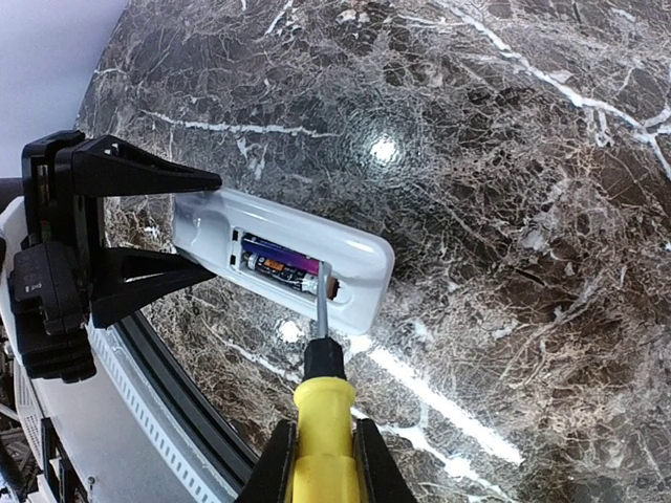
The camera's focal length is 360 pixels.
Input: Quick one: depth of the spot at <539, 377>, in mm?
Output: About 161mm.
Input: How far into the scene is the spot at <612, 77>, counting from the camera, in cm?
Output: About 13.9cm.
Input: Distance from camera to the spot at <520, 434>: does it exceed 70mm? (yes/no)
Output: Yes.
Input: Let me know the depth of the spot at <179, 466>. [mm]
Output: About 309mm.
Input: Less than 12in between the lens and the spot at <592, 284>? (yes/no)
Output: Yes.
